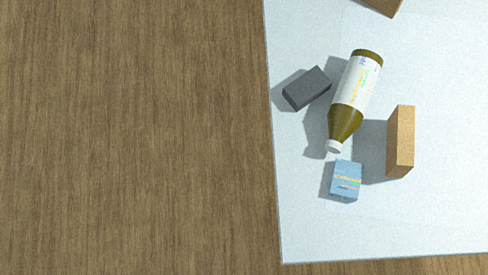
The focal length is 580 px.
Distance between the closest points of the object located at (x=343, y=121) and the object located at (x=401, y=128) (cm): 4 cm
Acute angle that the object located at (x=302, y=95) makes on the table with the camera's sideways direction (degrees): 36°
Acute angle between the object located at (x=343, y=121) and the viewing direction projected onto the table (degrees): 22°
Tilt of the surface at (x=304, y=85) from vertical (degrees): 90°
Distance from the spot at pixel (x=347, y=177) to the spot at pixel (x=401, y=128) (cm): 12 cm
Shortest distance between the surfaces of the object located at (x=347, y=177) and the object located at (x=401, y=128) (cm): 4 cm
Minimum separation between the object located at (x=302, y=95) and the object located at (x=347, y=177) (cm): 11 cm
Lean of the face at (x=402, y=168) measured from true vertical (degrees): 2°
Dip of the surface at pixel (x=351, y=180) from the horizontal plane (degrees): 0°
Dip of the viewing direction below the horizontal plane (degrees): 72°
